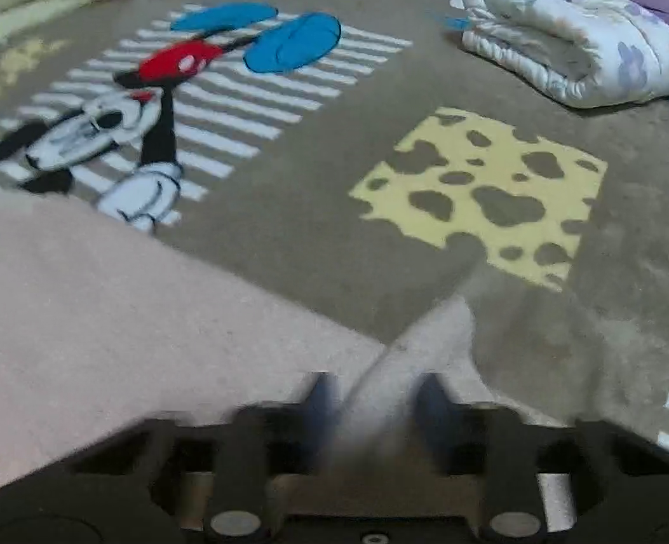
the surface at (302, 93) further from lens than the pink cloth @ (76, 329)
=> Yes
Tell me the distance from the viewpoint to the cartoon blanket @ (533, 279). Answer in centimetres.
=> 22.6 centimetres
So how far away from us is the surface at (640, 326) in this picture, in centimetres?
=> 20.6 centimetres
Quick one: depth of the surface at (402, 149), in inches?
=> 11.7 inches
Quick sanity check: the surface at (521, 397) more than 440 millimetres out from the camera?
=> No
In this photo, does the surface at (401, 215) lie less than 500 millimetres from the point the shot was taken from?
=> Yes
